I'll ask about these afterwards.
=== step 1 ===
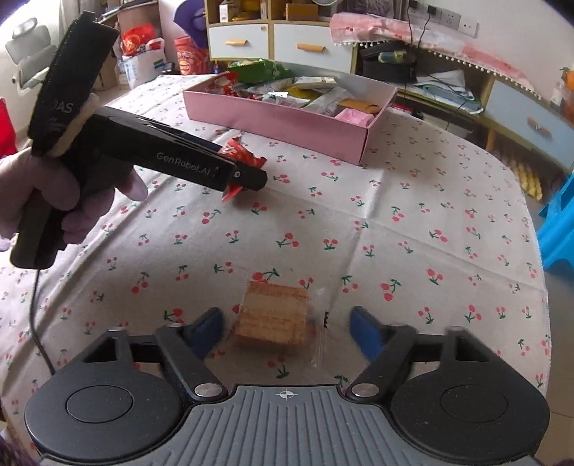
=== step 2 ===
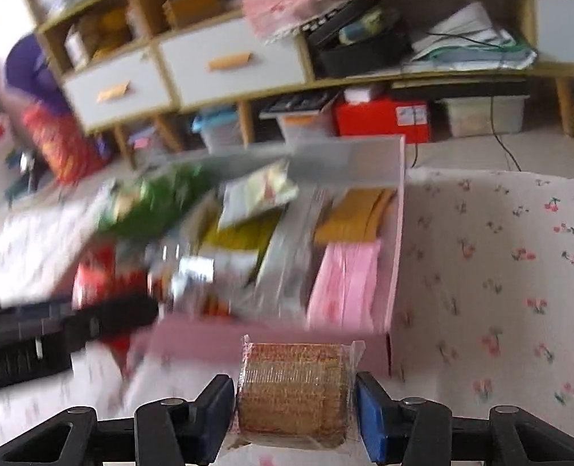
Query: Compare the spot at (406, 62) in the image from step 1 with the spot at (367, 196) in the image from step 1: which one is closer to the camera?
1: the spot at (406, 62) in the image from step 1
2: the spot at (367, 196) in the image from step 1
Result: 2
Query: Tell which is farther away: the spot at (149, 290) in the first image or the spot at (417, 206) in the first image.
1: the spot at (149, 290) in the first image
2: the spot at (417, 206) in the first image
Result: 2
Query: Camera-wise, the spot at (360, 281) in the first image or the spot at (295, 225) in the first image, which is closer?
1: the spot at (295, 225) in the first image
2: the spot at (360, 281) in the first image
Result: 2
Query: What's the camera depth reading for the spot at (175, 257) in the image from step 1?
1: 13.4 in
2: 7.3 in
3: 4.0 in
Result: 2
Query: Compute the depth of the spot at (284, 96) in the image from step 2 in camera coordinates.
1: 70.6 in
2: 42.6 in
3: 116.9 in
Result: 2
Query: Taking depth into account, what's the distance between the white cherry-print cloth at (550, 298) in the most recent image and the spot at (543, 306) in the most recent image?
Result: 0.4 in
